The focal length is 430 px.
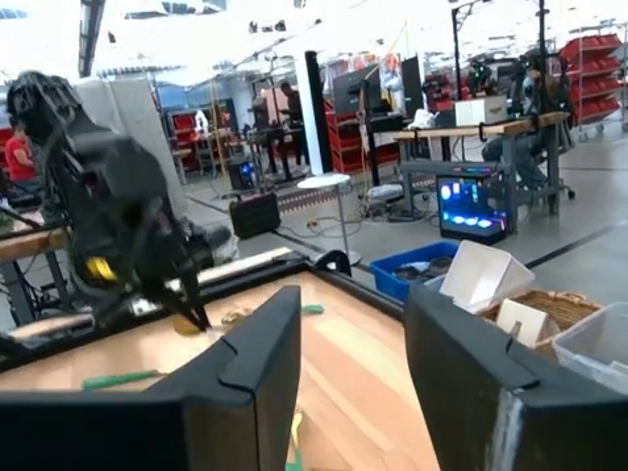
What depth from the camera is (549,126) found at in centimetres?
357.4

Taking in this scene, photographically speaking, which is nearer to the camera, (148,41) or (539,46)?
(539,46)

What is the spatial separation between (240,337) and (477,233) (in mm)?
3643

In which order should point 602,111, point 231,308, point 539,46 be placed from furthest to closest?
point 602,111 → point 539,46 → point 231,308

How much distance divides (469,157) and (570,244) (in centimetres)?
127.7

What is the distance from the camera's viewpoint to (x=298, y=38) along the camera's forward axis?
5864mm

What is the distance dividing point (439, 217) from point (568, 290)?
137.8cm

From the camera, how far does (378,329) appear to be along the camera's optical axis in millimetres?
594

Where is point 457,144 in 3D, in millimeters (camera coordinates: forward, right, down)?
(4091, 1375, -876)

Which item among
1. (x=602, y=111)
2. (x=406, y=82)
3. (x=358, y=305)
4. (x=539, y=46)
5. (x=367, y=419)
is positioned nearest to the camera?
(x=367, y=419)

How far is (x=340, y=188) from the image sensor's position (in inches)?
128.86

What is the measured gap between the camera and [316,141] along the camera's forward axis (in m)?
3.728

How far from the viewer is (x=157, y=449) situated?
35 mm

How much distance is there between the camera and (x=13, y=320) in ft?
6.422

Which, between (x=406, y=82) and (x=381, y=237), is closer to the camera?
(x=381, y=237)

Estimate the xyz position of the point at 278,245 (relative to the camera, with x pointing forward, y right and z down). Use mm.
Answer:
(4098, -338, 94)

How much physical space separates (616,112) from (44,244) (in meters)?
6.989

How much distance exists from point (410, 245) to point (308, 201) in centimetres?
197.0

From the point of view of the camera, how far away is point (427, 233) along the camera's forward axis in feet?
12.201

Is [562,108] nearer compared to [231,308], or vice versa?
[231,308]

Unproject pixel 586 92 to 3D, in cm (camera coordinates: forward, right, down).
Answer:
(569.5, 366.0, -191.7)

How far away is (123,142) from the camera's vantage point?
44.3 centimetres

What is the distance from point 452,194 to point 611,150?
3320mm
